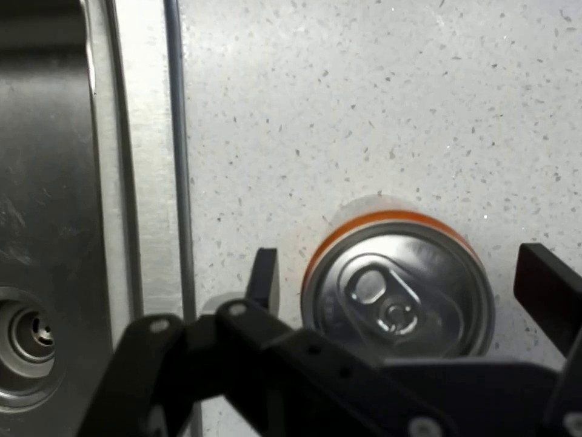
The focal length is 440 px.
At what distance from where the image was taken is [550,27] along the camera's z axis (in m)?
0.214

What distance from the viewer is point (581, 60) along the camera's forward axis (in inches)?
8.38

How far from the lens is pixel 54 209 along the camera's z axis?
1.199ft

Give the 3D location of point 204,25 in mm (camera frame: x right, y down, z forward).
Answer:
(-45, -101, 236)

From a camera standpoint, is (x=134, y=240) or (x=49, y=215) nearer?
(x=134, y=240)

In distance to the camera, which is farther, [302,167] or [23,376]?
[23,376]

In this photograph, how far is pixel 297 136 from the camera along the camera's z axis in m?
0.235

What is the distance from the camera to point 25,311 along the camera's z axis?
395 millimetres

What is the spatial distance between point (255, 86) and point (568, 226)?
0.580 ft

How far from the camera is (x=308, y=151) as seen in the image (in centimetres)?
23.5

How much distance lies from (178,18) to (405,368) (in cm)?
21.4

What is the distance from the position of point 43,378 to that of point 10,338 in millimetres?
51

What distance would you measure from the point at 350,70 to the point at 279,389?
177mm

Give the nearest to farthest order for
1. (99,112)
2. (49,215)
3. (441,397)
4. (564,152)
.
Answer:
(441,397) → (564,152) → (99,112) → (49,215)

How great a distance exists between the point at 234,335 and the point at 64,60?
1.067ft

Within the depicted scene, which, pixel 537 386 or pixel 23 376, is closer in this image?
pixel 537 386

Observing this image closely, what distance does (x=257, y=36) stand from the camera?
233 millimetres

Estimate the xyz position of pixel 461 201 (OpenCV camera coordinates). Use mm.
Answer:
(89, -9, 226)

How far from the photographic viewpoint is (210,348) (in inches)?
4.50

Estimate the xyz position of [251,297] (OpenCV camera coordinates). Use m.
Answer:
(-0.011, 0.022, 0.126)

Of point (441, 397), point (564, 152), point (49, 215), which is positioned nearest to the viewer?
point (441, 397)

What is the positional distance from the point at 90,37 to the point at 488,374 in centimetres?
24.4

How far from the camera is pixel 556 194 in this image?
22.0 cm
